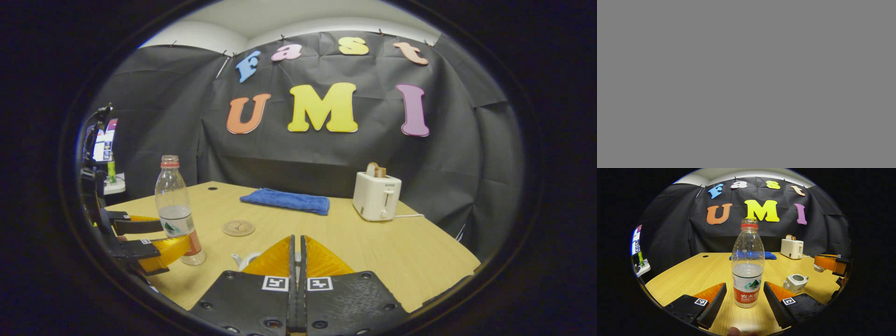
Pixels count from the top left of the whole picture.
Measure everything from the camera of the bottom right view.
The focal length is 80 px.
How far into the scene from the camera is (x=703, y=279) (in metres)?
0.25

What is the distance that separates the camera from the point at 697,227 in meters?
0.64

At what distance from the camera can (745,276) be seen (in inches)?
4.23

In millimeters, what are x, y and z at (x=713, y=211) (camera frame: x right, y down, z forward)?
(-350, -510, 617)

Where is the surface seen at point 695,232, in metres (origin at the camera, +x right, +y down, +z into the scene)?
(-0.567, -0.270, 0.664)

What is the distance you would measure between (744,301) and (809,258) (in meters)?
0.68

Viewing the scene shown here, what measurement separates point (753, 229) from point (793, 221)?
74.7 centimetres

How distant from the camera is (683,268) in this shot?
0.31 meters

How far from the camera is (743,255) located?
10.7 centimetres

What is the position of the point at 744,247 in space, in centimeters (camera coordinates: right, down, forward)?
(-0.2, -0.9, 10.6)

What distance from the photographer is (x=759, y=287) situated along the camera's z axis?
12.4 cm

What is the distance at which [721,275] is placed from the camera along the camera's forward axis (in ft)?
0.97

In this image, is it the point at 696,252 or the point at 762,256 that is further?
the point at 696,252

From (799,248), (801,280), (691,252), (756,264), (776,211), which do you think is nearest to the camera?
(756,264)

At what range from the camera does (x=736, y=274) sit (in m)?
0.11

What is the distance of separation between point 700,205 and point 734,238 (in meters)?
0.66

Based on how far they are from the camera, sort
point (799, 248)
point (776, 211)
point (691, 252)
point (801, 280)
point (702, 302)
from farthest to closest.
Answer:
point (691, 252)
point (776, 211)
point (799, 248)
point (801, 280)
point (702, 302)

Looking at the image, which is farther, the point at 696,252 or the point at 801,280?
the point at 696,252

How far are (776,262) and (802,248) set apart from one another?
0.24 metres

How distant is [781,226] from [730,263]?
577 millimetres

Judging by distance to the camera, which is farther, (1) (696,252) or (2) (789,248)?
(1) (696,252)

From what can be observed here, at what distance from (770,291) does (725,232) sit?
0.66m

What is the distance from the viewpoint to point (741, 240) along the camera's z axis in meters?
0.11
